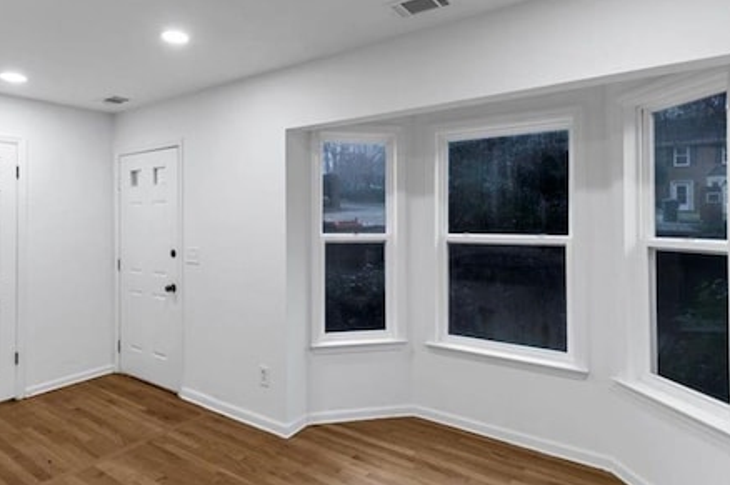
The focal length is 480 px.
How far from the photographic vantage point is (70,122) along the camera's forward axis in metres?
4.11

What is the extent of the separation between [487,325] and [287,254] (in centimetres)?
147

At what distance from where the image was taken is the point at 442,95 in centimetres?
260

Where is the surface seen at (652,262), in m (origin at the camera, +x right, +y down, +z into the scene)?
(1.54, 0.10, 2.74)

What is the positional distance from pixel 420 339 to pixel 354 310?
520 mm

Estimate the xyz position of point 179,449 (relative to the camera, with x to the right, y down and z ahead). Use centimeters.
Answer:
(-121, 132, 313)

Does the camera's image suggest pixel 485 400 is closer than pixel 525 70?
No

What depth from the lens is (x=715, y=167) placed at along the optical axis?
2371mm

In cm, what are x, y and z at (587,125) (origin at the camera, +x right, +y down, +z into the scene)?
(132, -71, 293)

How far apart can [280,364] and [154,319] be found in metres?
1.59

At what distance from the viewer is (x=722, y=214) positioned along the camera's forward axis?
7.73 feet

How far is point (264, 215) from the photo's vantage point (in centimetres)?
340

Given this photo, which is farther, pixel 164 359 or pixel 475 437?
pixel 164 359

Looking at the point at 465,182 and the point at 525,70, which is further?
the point at 465,182

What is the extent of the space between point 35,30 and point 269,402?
274 cm

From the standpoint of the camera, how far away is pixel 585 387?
303 cm

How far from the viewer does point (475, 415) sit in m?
3.40

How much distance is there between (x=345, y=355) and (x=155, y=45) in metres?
2.43

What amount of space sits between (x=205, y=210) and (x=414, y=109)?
6.44 ft

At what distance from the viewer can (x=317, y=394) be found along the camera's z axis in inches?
140

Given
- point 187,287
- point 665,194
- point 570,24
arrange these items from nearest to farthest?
point 570,24, point 665,194, point 187,287

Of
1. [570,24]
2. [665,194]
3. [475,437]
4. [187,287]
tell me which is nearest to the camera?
[570,24]

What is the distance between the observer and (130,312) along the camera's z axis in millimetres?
4439
